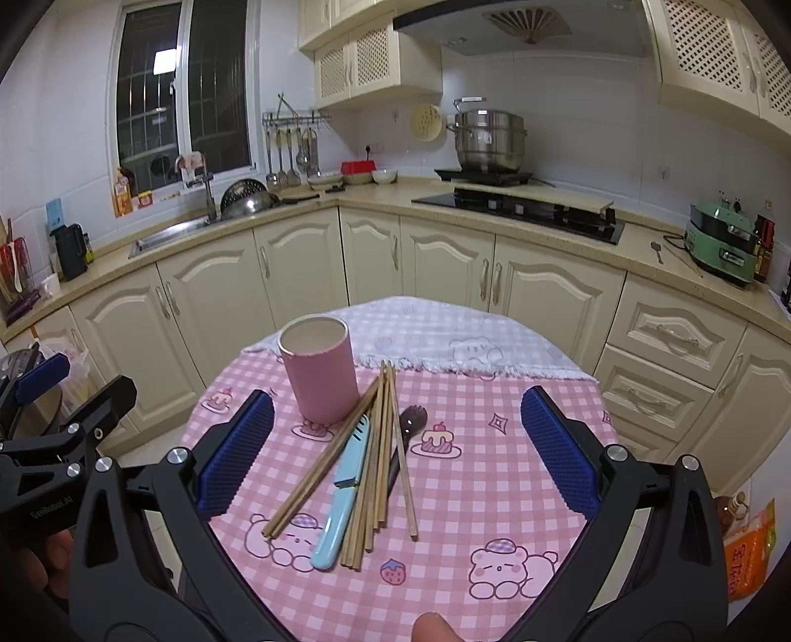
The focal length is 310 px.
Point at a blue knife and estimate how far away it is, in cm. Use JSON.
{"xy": [344, 499], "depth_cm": 24.9}
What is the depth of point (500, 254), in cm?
88.2
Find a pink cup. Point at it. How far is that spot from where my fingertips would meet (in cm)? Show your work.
Where the fingertips would meet: at (400, 388), depth ≈ 12.9 cm
Pink cup: at (319, 376), depth ≈ 30.9 cm
Ahead = object depth - fingertip depth = 30.9 - 12.9 = 18.0 cm
Right of the fingertips ≈ -8.4 cm
Down from the fingertips ≈ 3.9 cm
Distance = √(ahead² + right² + down²) = √(18.0² + (-8.4)² + 3.9²) = 20.2 cm
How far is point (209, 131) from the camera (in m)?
1.296
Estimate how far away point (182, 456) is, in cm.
6.1
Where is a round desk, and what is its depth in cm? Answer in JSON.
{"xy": [495, 474], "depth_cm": 27.1}
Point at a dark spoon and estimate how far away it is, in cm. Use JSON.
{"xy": [408, 430], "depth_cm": 33.4}
